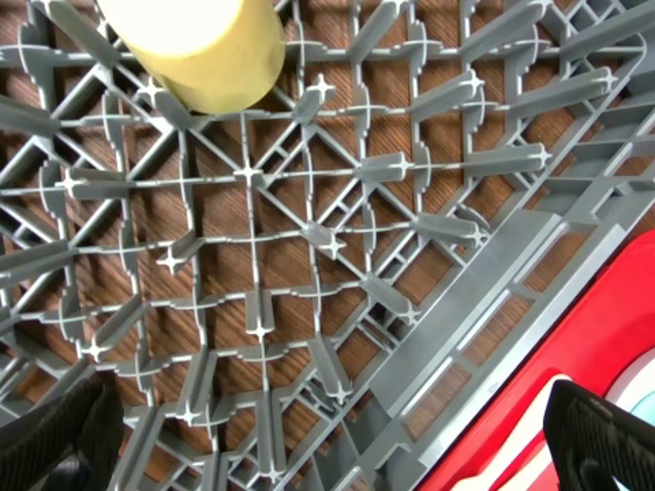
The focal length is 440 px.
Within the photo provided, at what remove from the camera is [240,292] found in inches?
11.71

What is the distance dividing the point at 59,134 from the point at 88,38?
6.1 cm

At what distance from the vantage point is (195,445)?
0.307 meters

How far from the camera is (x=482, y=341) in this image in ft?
0.848

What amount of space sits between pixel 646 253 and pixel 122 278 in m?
0.393

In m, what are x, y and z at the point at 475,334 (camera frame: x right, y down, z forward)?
(0.089, 0.054, 0.264)

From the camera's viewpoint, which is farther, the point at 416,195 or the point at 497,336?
the point at 416,195

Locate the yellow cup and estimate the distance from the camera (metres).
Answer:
(191, 49), 0.169 metres

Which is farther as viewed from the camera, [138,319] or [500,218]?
[500,218]

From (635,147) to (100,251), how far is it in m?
0.330

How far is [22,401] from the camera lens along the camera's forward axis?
28.3 centimetres

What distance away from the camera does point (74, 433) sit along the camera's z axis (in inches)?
3.15

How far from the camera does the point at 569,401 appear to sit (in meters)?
0.084

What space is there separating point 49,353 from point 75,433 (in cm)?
24.8

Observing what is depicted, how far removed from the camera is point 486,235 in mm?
314

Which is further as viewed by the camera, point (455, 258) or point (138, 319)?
point (455, 258)

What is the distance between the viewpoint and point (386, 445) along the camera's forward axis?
0.251 meters

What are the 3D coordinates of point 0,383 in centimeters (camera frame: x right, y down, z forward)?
(-20.1, 8.5, 27.3)
